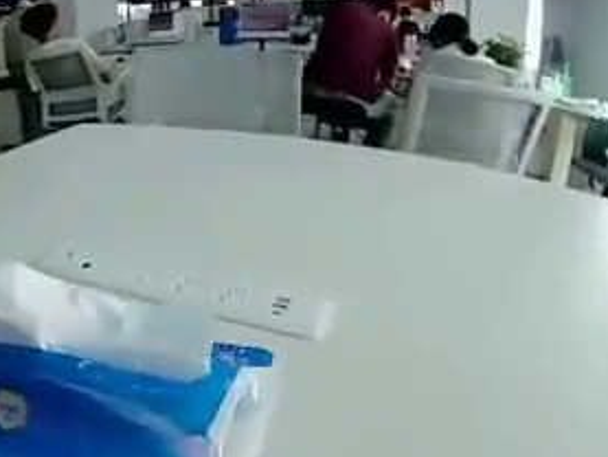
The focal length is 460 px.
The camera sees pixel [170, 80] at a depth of 120.3 centimetres.
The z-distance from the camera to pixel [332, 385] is 31.9 centimetres.
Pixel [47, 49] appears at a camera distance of 234.2 centimetres.
